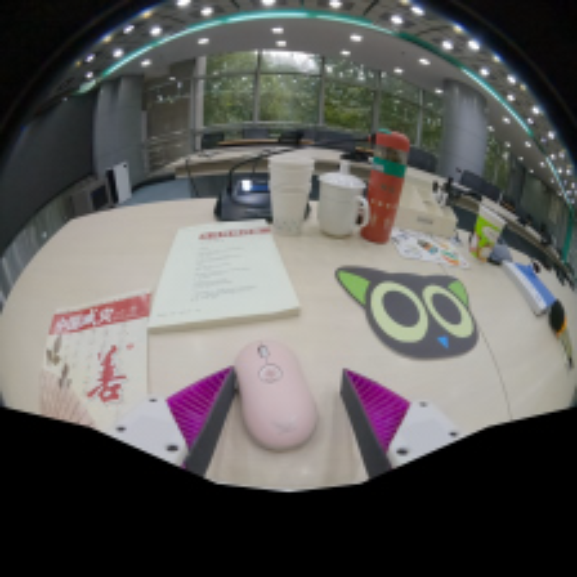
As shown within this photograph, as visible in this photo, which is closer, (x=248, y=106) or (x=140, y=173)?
(x=248, y=106)

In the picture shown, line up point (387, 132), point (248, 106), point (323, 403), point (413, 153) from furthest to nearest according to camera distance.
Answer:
point (248, 106) → point (413, 153) → point (387, 132) → point (323, 403)

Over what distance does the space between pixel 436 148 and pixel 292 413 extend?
21.630ft

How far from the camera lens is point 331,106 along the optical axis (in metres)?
3.624

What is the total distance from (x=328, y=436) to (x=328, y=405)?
0.030m

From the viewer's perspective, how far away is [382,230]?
1.294 feet

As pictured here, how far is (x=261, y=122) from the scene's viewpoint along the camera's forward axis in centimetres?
380.6

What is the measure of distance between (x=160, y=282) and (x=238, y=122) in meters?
5.023

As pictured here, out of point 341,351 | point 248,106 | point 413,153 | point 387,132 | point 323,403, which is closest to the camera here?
point 323,403

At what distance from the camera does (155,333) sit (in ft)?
0.736

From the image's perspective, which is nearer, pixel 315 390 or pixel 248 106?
pixel 315 390

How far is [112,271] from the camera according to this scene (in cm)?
30.6

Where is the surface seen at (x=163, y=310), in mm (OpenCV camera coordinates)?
(-150, 27, 240)

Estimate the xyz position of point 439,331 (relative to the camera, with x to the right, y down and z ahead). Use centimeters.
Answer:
(19.9, 5.7, 24.6)

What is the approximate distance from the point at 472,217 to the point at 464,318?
2137 millimetres

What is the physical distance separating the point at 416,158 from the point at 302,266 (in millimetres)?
3228

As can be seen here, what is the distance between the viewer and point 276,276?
0.298 m

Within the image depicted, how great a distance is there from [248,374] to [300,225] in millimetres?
308

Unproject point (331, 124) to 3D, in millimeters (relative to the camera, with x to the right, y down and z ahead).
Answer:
(926, -3580, 3930)

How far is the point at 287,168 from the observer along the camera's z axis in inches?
12.67

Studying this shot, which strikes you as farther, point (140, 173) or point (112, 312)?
point (140, 173)

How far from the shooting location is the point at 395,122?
3740mm

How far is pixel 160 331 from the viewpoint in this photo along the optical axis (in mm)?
225
